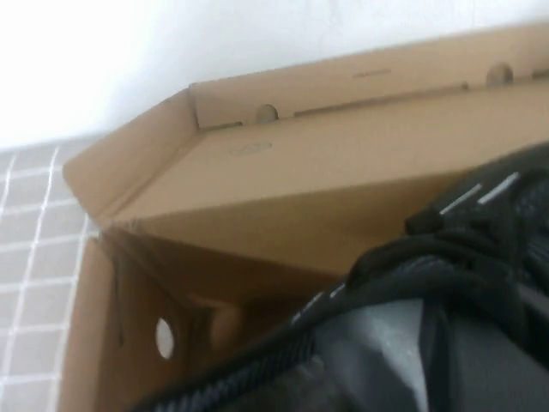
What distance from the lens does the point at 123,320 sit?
27.2 cm

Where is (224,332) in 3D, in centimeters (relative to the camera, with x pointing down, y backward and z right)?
(8.4, -35.8, -3.0)

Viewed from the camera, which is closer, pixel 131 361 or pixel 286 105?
pixel 131 361

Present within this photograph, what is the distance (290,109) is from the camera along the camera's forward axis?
44.2 cm

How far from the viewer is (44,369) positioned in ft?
1.31

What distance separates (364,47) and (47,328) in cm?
35.9

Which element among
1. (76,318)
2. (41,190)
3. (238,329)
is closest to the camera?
(76,318)

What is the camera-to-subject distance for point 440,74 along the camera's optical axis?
1.347 feet

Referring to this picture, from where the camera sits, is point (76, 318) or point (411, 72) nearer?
point (76, 318)

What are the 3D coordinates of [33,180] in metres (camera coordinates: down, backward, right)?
(-0.031, -0.513, -0.230)

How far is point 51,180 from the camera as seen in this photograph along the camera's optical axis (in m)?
0.51

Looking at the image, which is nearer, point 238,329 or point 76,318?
point 76,318

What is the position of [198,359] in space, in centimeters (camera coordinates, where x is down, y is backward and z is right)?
(10.1, -35.4, -4.7)

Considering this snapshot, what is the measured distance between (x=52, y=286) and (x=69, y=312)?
3.3cm

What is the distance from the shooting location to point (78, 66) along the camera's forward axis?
511 mm

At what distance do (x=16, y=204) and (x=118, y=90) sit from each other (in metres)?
0.15

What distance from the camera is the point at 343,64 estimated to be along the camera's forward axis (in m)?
0.42

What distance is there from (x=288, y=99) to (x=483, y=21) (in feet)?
0.57

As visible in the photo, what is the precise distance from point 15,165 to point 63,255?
0.474ft

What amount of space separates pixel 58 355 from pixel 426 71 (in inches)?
14.29

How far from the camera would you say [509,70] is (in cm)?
40.0

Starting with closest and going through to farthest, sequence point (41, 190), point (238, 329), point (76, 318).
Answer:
point (76, 318) < point (238, 329) < point (41, 190)

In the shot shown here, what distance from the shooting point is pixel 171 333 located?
0.34m
